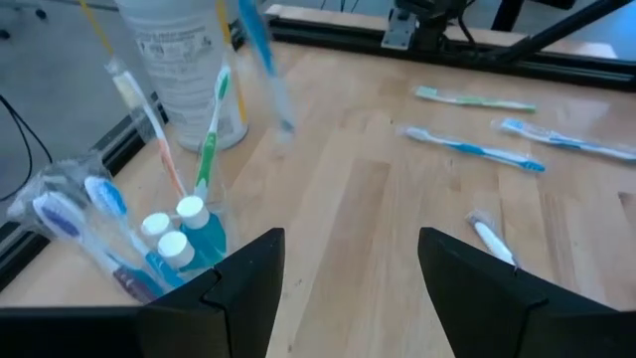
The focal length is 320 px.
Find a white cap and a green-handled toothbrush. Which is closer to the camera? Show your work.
White cap: pixel (193, 212), depth ≈ 26.7 cm
Green-handled toothbrush: pixel (209, 150), depth ≈ 29.8 cm
Comparison: 26.7 < 29.8
Closer: white cap
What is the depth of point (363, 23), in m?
0.70
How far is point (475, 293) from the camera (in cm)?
7.4
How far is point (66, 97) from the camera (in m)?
2.04
